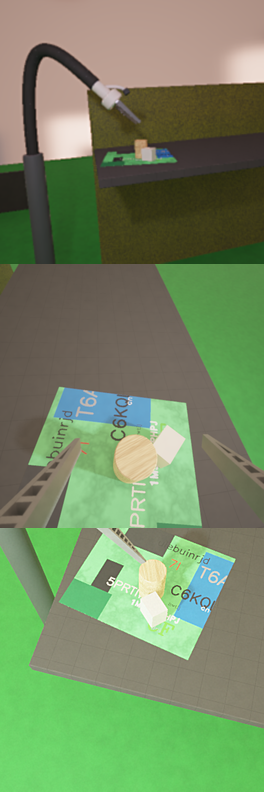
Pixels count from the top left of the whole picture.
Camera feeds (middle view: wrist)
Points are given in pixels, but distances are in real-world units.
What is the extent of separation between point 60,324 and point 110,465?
1.178 feet

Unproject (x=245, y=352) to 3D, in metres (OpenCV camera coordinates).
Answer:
(1.403, -0.539, 1.921)

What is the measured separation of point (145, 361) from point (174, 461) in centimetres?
22.0

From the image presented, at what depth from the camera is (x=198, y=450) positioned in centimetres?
26.6

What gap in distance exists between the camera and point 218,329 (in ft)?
6.95

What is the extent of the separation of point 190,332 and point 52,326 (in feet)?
6.52

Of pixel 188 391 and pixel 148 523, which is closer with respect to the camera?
pixel 148 523

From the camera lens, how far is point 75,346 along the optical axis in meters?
0.36

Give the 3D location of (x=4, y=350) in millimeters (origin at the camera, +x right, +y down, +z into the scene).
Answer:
(-270, -96, 328)

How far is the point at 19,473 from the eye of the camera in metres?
0.22

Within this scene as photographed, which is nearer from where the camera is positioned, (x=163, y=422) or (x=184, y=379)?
(x=163, y=422)

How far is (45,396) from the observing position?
284 mm

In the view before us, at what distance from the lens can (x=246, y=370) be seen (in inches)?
68.89

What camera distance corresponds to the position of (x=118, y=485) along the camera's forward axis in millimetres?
224

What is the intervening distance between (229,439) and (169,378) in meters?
0.16

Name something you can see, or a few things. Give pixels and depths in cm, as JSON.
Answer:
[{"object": "cylinder", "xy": [134, 459], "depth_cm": 17.9}, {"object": "block", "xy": [167, 446], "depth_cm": 21.7}]

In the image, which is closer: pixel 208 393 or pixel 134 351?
pixel 208 393

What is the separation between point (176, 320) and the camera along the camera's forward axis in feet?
1.53
